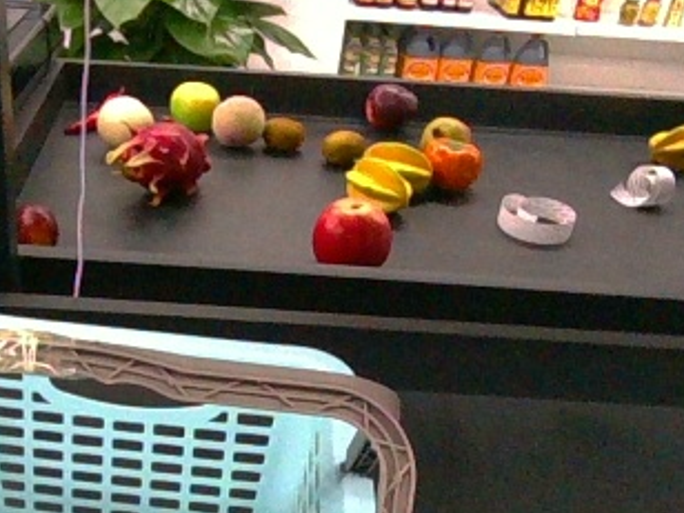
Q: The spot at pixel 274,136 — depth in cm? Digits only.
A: 146.1
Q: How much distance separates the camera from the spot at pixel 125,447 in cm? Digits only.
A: 58.6
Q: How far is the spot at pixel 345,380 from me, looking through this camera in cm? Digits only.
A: 35.1
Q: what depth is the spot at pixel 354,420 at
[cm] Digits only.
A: 34.0
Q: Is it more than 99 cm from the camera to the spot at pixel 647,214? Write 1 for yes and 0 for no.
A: 1
